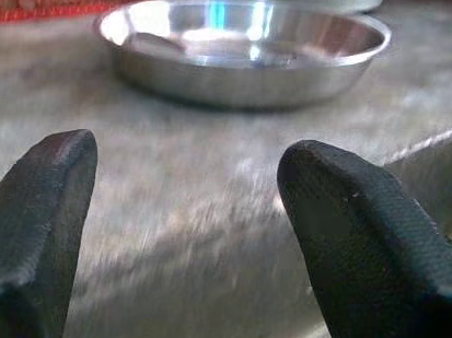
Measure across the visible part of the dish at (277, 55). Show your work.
Actual span ≈ 14.1 cm
Opposite edges: (107, 43), (370, 62)
Span in pixels = sqrt((370 - 107)^2 + (62 - 43)^2) = 264 px
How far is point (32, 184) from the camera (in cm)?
7.2
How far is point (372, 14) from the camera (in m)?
0.500
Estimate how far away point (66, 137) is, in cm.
9.4
